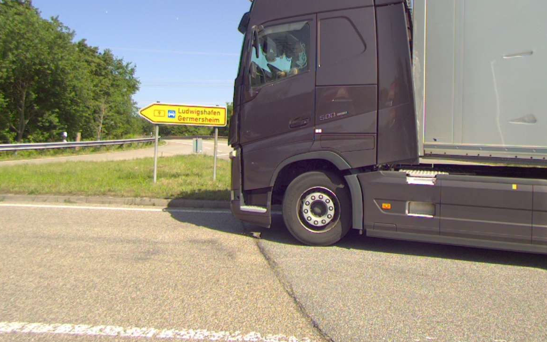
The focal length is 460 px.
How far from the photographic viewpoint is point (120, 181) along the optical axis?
11.4m

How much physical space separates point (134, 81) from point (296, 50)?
247 ft

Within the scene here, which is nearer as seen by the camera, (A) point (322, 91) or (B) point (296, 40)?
(A) point (322, 91)

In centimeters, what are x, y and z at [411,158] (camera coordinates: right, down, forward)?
(175, -15, 586)

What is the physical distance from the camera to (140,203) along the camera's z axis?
9191 millimetres

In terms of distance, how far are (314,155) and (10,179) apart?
334 inches

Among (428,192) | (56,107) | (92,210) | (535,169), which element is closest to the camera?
(428,192)

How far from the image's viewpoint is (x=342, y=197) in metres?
6.21

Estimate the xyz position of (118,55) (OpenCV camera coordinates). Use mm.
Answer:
(-26061, -18681, 77672)

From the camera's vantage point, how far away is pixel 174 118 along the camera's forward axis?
12094 mm

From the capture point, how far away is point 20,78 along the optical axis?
109 ft

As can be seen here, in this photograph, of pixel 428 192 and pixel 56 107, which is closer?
pixel 428 192

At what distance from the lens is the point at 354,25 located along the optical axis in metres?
5.98

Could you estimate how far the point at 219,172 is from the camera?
12997 millimetres

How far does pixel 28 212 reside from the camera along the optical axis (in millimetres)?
7935

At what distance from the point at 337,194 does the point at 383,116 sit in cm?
116

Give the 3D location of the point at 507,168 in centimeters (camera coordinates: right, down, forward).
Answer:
(372, -5, 729)

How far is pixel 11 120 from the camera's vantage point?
36.1 meters

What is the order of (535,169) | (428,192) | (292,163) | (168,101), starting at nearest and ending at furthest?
(428,192) < (292,163) < (535,169) < (168,101)

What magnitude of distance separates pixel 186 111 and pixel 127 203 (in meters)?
3.80

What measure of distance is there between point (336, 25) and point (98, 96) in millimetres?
64805

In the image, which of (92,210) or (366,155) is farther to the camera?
(92,210)

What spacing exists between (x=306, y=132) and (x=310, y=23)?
4.71ft
